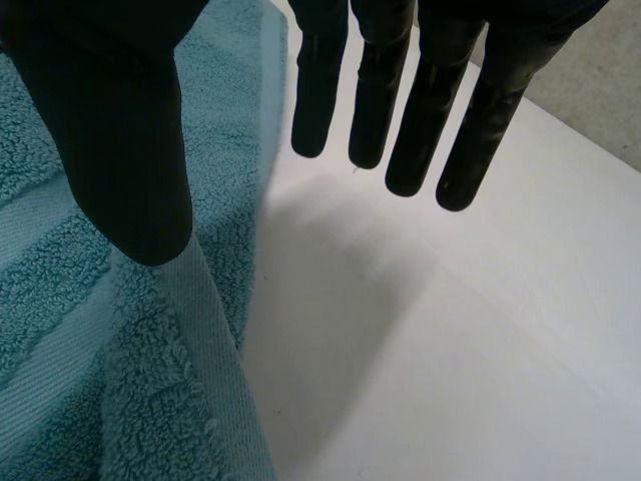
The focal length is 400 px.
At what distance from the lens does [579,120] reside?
618 millimetres

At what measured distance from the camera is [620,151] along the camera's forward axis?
604mm

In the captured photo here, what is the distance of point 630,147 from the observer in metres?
0.594

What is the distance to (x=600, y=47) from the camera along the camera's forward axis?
22.43 inches

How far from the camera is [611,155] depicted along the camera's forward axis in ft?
1.961
